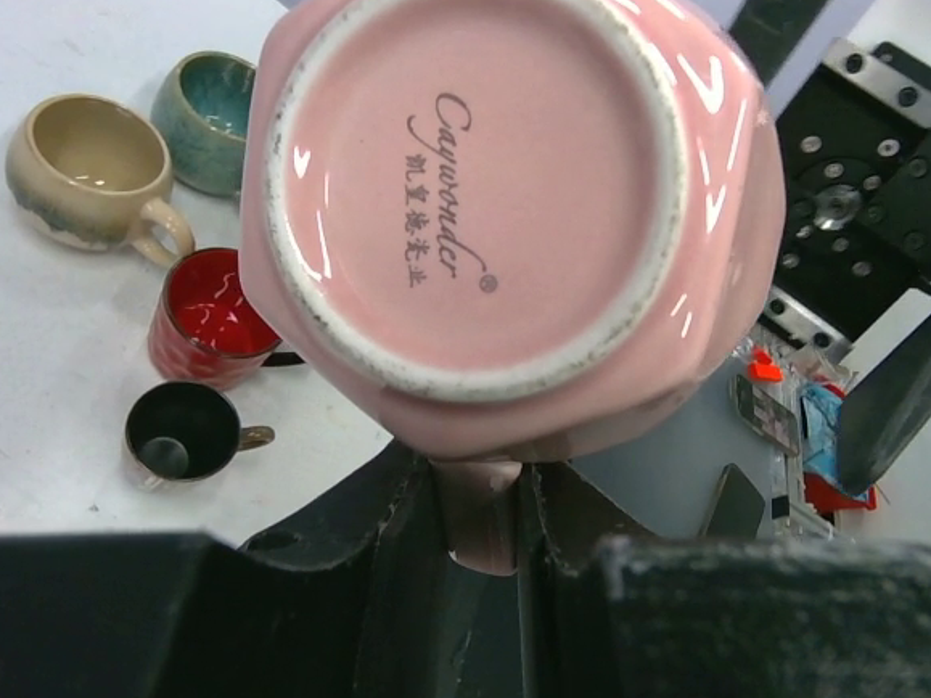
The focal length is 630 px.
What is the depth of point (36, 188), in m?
0.416
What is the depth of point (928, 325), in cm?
17.8
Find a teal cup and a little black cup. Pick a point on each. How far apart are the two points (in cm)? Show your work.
Teal cup: at (209, 98), depth ≈ 54.9 cm
Little black cup: at (182, 433), depth ≈ 44.7 cm
Difference across the image ≈ 28.1 cm
Depth difference = 54.9 - 44.7 = 10.2 cm
Total distance = √(difference across the image² + depth difference²) = √(28.1² + 10.2²) = 29.9 cm
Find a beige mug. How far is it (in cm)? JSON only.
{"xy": [94, 171], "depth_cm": 48.3}
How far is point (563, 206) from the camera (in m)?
0.080
